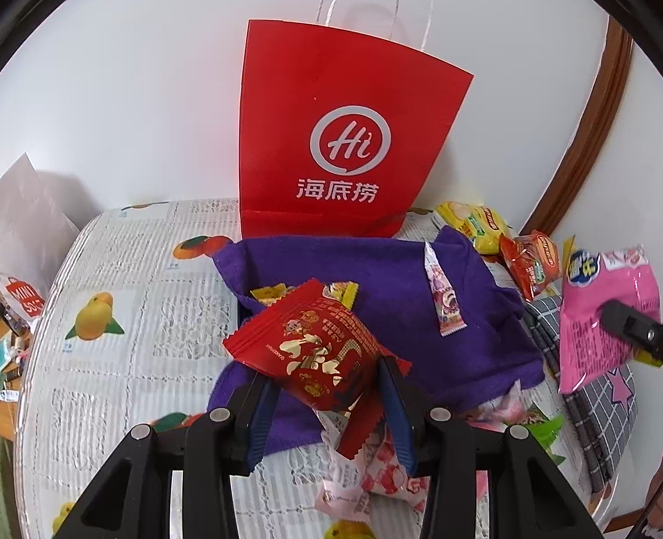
Tell me if the red foil packet seen at (308,347) is beyond 0.05 metres from the camera. (Y/N)
Answer: Y
What's the spatial distance between the purple cloth bin seen at (481,340) and the table seen at (123,304)? [meters] Just the number.
Answer: 0.430
Distance between the red foil packet seen at (308,347) and the pink-and-white stick packet seen at (443,295) please
[meters] Just the number.
Answer: 0.253
is the pink-and-white stick packet seen at (443,295) further away than 0.22 metres from cam
(Y/N)
Answer: Y
Estimate the camera's range to the purple cloth bin seen at (481,340). [meters] Just the number.
Answer: 0.297
